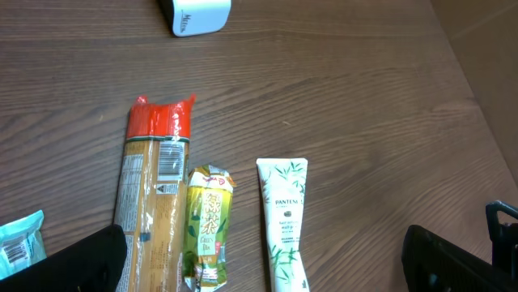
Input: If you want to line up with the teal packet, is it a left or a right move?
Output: Left.
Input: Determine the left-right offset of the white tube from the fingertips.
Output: 0.034 m right.
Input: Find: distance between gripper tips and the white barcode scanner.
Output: ~0.359 m.
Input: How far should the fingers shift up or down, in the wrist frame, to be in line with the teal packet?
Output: 0.111 m down.
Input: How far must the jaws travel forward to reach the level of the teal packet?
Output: ~0.093 m.
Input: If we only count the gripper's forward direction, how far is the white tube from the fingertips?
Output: ~0.255 m.
